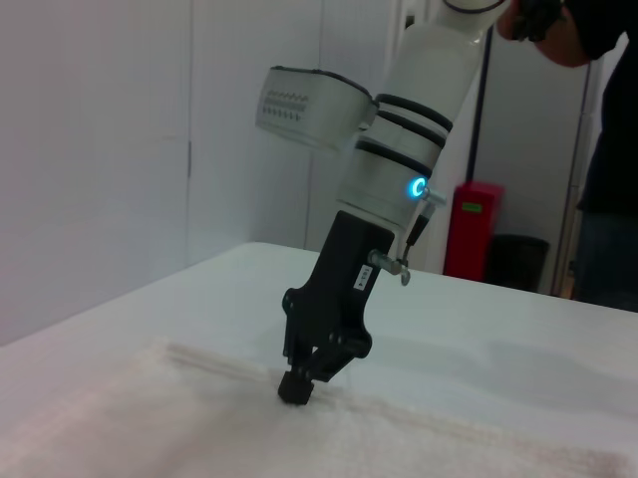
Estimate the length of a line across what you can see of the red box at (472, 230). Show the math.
Actual size ≈ 21.3 cm
Endpoints: (451, 226), (493, 234)
Size in pixels = √((493 − 451)² + (234 − 226)²) = 43 px
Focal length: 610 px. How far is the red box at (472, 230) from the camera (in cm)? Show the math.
Distance from the camera = focal length × actual size / size in pixels = 610 × 21.3 / 43 = 302.2 cm
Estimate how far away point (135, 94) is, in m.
0.620
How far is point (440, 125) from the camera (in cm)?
41.2
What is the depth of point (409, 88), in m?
0.409
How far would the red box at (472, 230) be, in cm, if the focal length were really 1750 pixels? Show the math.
Distance from the camera = focal length × actual size / size in pixels = 1750 × 21.3 / 43 = 866.9 cm
